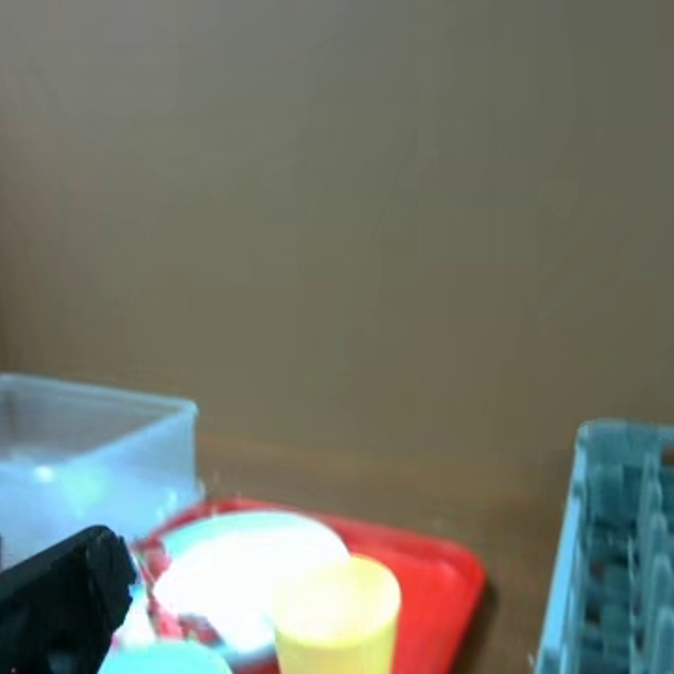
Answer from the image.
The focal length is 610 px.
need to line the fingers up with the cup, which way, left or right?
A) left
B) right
A) left
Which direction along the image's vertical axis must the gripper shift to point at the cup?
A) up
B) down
B) down
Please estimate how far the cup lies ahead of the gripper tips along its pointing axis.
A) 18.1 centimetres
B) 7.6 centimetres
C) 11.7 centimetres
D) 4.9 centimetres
A) 18.1 centimetres
